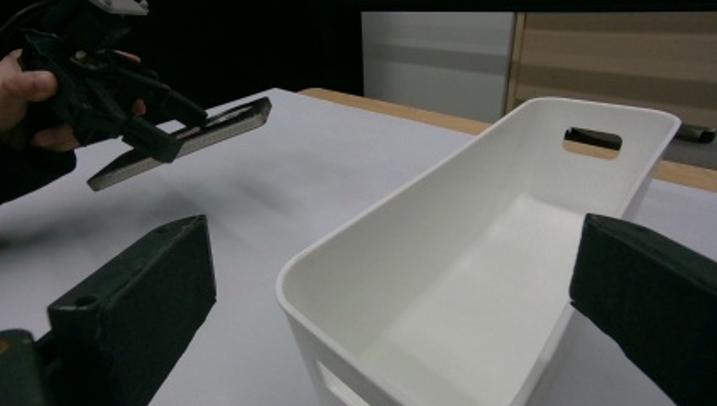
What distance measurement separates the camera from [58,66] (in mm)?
262

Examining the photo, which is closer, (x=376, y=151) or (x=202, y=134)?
(x=202, y=134)

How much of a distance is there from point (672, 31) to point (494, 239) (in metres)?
1.24

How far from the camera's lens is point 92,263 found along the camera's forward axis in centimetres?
31.6

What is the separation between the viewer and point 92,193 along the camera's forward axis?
0.43 meters

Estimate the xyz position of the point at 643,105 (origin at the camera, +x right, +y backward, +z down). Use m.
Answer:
(0.939, -1.198, -0.318)

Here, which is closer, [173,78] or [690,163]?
[173,78]

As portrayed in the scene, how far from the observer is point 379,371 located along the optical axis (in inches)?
8.12

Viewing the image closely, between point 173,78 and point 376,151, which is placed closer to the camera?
point 376,151

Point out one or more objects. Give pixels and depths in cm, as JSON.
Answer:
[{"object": "case", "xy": [215, 131], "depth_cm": 30.1}, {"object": "bin", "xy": [474, 254], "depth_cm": 28.1}]

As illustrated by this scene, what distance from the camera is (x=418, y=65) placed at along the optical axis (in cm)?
169.7

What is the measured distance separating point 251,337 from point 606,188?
0.29m

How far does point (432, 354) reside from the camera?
8.39 inches

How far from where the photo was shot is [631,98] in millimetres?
1211

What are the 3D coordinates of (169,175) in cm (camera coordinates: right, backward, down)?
(-23.4, -45.6, -3.4)

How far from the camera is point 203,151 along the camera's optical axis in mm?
511

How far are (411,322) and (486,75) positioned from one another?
4.880 ft

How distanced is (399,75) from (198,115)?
5.144ft
